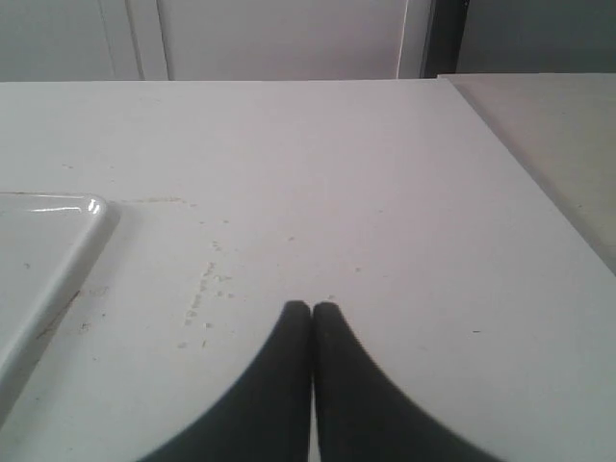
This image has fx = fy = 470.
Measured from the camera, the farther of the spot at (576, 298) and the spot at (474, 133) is the spot at (474, 133).
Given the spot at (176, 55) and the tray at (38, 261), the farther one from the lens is the spot at (176, 55).
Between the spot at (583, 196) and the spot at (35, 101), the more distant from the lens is the spot at (35, 101).
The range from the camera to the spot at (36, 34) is 35.9 inches.
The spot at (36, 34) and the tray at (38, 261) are 28.3 inches apart.
